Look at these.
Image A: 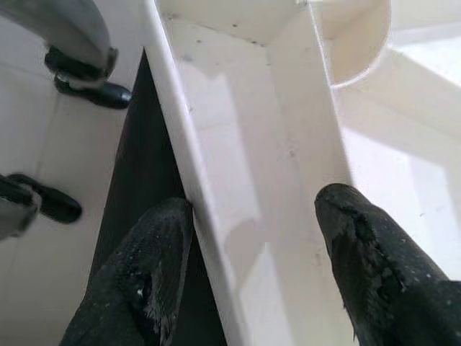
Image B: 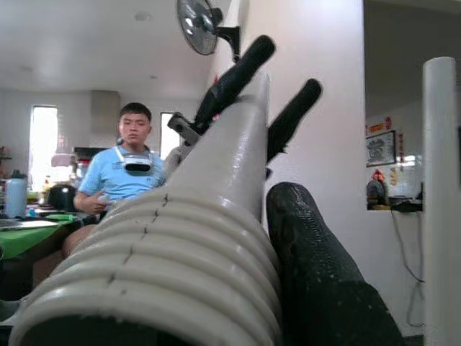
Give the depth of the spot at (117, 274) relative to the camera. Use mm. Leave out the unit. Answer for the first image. 61
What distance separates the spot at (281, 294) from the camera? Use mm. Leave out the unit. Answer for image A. 137
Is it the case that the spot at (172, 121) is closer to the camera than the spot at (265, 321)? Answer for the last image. No
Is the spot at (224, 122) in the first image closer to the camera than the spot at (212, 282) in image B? No
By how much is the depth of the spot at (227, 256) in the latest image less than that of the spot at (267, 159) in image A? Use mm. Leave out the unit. 81
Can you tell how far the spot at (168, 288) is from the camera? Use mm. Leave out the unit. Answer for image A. 73
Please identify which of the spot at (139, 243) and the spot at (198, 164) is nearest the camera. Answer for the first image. spot at (139, 243)
